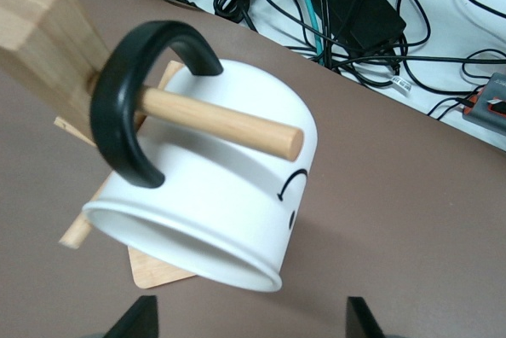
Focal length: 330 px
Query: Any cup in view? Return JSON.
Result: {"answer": true}
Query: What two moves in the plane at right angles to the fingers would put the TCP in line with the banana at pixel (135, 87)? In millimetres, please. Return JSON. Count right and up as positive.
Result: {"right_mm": null, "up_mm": null}
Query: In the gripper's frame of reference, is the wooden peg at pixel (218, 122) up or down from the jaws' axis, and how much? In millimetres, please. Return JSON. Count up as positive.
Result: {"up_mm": 88}
